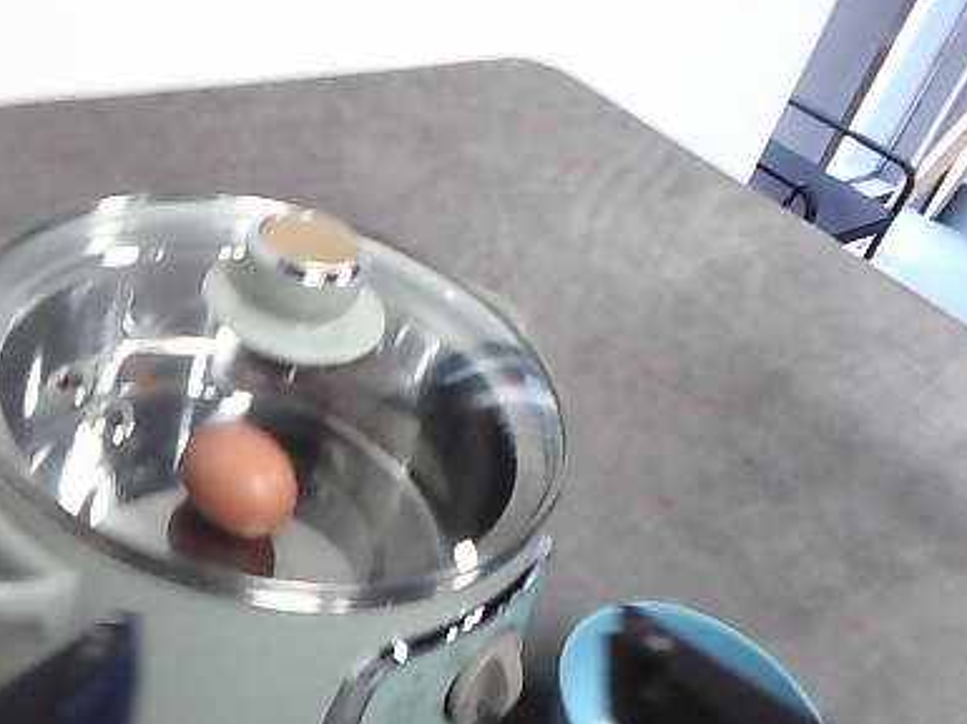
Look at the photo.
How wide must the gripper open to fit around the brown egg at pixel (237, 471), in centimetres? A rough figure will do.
about 5 centimetres
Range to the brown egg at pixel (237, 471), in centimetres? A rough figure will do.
about 48 centimetres
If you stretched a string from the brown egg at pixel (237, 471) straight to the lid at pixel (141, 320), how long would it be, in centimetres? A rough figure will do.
about 8 centimetres
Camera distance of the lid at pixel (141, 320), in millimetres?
about 487 millimetres
